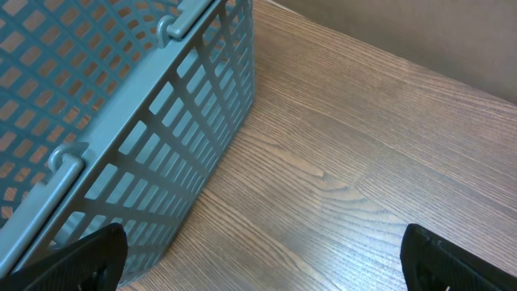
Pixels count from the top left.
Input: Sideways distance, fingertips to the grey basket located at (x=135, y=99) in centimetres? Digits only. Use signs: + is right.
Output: -7.4
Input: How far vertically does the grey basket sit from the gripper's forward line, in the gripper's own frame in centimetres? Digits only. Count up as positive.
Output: 2.8
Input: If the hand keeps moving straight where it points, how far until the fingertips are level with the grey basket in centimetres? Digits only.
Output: 8.2
